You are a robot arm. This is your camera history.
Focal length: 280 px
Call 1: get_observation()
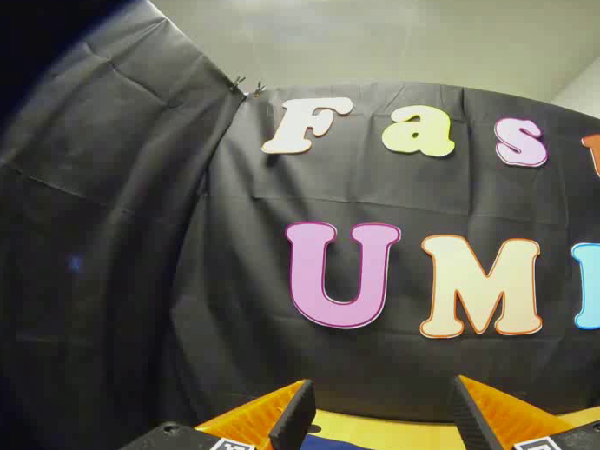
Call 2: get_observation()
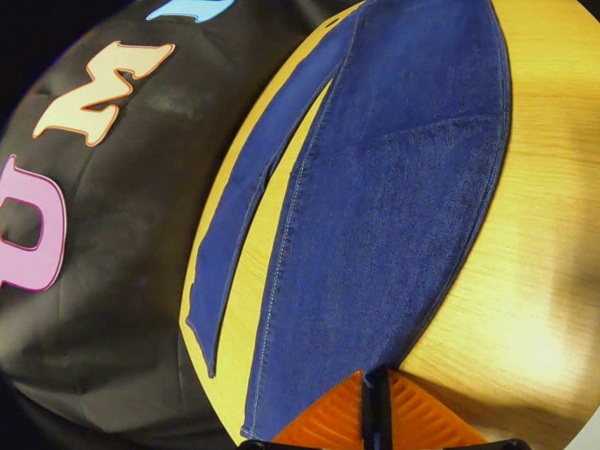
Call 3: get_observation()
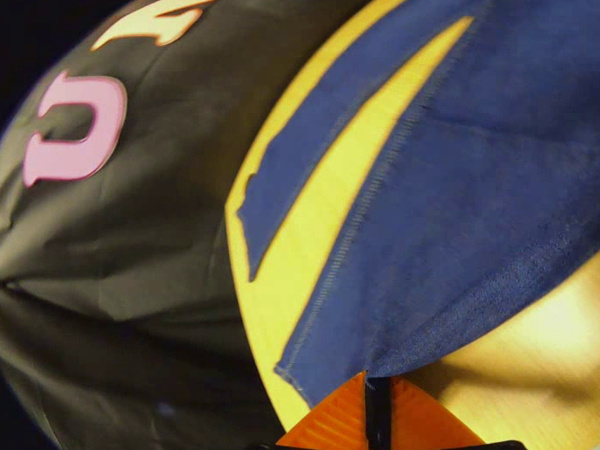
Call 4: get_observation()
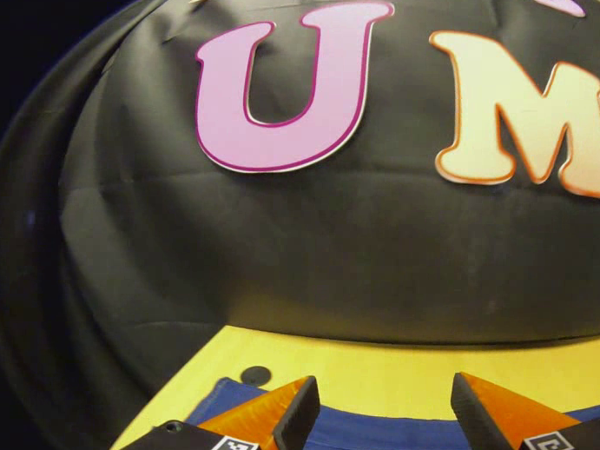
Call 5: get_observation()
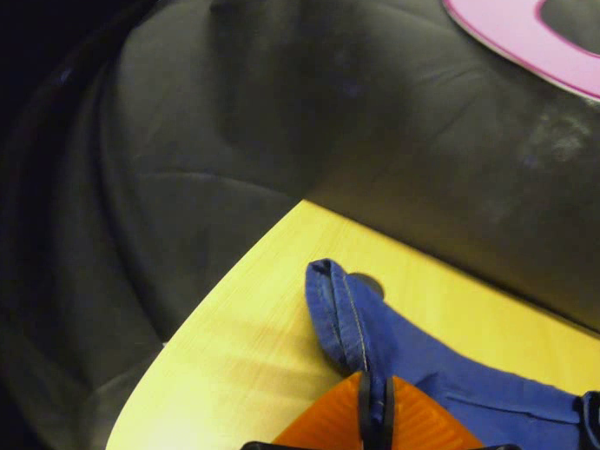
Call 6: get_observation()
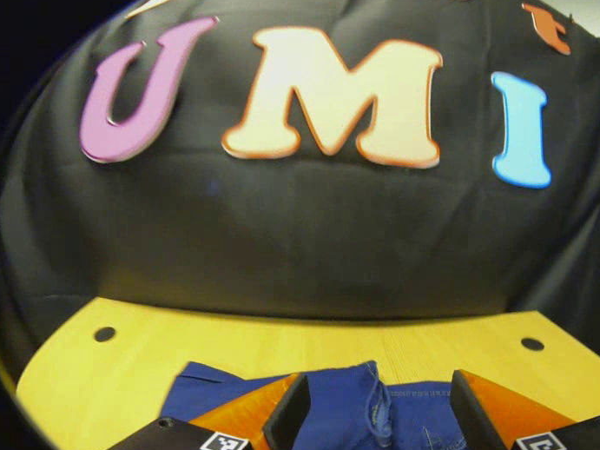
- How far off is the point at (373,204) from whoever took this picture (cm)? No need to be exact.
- 43 cm
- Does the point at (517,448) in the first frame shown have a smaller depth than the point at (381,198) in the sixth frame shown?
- Yep
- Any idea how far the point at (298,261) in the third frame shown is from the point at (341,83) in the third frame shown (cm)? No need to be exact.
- 27 cm
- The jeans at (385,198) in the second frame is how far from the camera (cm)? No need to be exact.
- 16 cm
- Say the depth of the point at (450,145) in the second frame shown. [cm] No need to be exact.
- 13 cm
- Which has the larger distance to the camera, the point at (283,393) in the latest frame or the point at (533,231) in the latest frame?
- The point at (533,231) in the latest frame
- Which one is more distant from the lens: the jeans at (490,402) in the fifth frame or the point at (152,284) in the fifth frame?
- The point at (152,284) in the fifth frame
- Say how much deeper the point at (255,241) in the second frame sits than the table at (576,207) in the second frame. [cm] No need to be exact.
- 25 cm
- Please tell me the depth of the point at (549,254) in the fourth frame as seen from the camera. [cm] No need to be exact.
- 30 cm
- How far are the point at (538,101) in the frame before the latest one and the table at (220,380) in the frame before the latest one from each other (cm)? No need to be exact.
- 43 cm
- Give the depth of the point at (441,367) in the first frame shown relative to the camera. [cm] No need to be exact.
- 54 cm
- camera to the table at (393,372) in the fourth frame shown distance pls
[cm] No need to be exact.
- 35 cm
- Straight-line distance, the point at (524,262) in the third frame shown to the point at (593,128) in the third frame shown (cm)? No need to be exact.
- 9 cm
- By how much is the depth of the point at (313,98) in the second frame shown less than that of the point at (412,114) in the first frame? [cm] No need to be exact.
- 53 cm
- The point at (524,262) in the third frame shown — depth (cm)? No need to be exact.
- 9 cm
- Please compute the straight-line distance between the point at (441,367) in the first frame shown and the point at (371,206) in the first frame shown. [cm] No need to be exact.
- 53 cm
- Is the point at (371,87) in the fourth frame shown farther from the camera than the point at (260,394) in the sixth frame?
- Yep
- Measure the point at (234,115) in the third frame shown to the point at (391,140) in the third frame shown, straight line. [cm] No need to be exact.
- 48 cm
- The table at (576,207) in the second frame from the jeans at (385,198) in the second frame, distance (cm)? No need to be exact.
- 10 cm
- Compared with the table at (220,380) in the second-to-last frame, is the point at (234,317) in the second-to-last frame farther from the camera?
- Yep
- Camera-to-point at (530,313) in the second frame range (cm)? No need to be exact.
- 7 cm
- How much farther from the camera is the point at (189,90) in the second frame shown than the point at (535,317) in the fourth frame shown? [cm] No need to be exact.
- 27 cm
